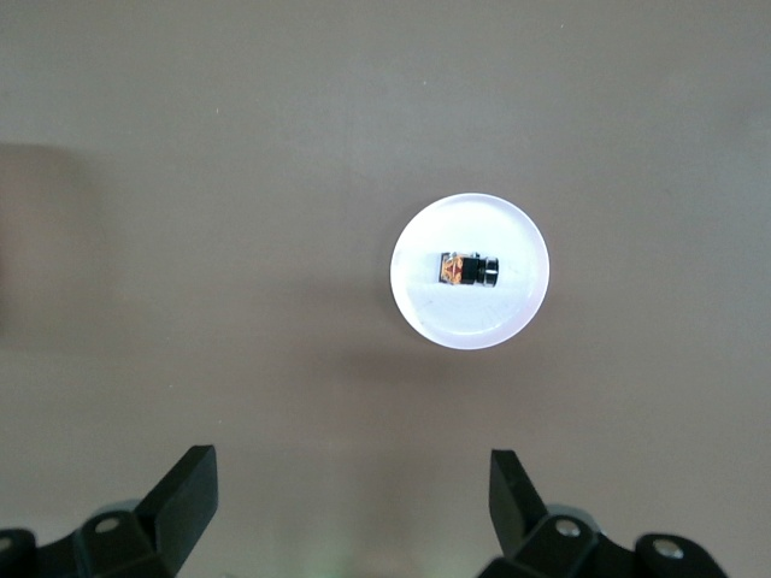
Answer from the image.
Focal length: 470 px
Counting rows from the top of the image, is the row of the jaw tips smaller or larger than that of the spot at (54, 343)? Larger.
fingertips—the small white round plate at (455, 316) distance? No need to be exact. 0.42 m.
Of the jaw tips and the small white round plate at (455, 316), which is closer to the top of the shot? The small white round plate at (455, 316).
